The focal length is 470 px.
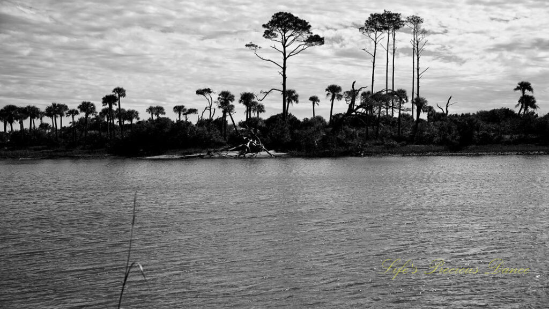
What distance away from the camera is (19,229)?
583 inches

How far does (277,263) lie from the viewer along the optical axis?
10711mm

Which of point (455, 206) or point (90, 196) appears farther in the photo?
point (90, 196)

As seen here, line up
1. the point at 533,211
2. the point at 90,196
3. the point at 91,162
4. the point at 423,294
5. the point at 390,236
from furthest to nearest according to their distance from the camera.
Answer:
the point at 91,162 > the point at 90,196 > the point at 533,211 > the point at 390,236 > the point at 423,294

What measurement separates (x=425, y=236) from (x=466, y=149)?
54.2 m

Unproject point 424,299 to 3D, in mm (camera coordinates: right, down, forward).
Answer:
(2699, 2593, 8469)

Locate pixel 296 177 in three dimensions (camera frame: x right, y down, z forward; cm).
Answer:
(149, 156, 3234)

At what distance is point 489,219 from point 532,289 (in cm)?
712

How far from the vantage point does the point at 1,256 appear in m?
11.6

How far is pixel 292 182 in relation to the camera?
28844mm

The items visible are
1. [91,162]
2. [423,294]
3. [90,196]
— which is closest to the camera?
[423,294]

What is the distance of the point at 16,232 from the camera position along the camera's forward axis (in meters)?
14.5

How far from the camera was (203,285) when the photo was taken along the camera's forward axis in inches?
368

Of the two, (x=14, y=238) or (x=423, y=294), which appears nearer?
(x=423, y=294)

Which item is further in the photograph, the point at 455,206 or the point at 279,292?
the point at 455,206

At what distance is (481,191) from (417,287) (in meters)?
16.3

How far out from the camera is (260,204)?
20.0 m

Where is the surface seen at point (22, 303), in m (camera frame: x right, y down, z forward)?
(-4.57, 2.70, 8.55)

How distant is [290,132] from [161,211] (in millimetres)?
48748

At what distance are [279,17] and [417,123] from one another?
26.0 meters

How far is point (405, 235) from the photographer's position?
13391mm

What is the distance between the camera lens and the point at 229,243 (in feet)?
42.1

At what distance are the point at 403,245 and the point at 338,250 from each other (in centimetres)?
179
